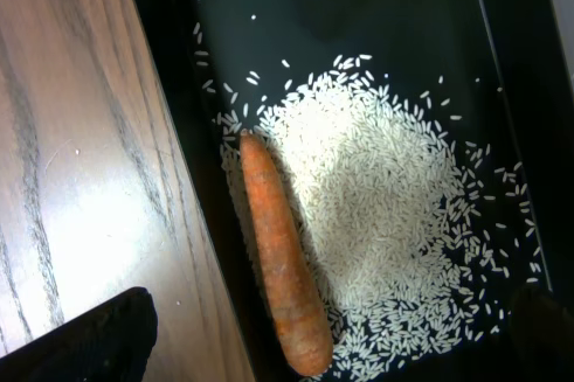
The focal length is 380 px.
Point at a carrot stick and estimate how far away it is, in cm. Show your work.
Position in the image: (302, 327)
Edges: (259, 260), (300, 248)
Apparent size = sqrt((300 - 259)**2 + (260 - 248)**2) = 43 px
True size ~ 2.1 cm
Distance from the camera = focal length * true size / apparent size = 380 * 2.1 / 43 = 18.6 cm
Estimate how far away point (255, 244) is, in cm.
20.4
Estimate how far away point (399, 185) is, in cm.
21.5
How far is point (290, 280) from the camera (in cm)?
18.9
